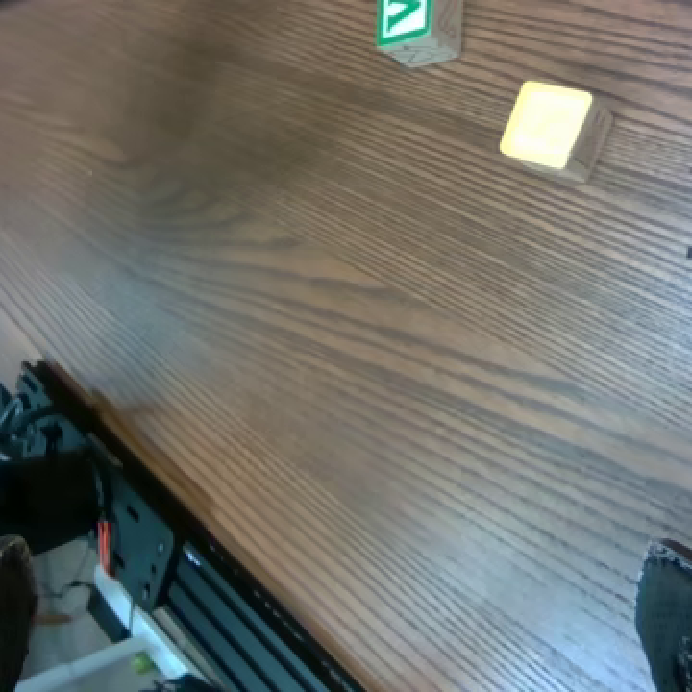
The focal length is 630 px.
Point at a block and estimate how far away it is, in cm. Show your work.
Position in the image: (558, 125)
Endpoints: (512, 112), (599, 146)
Apparent size = √((599 - 512)² + (146 - 112)²) = 93 px
Actual size ≈ 3.8 cm
Depth = focal length × actual size / apparent size = 630 × 3.8 / 93 = 25.7 cm
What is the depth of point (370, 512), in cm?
33.8
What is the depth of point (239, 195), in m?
0.398
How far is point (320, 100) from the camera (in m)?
0.356
